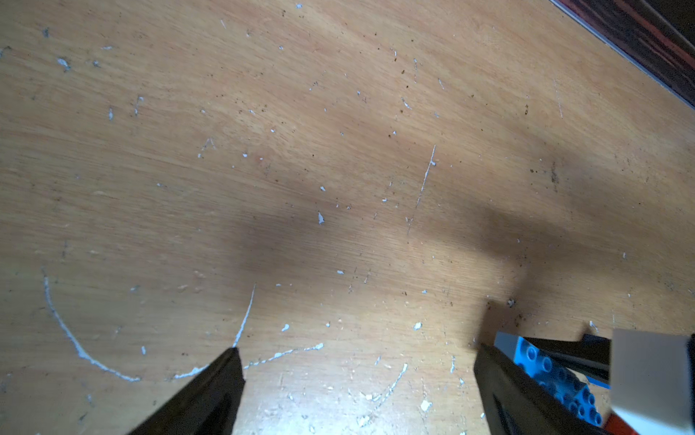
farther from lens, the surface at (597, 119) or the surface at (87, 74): surface at (597, 119)
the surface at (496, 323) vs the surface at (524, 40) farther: surface at (524, 40)
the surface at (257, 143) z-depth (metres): 0.168
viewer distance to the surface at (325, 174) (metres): 0.182
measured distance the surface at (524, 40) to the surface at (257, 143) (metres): 0.351
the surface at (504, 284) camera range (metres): 0.227
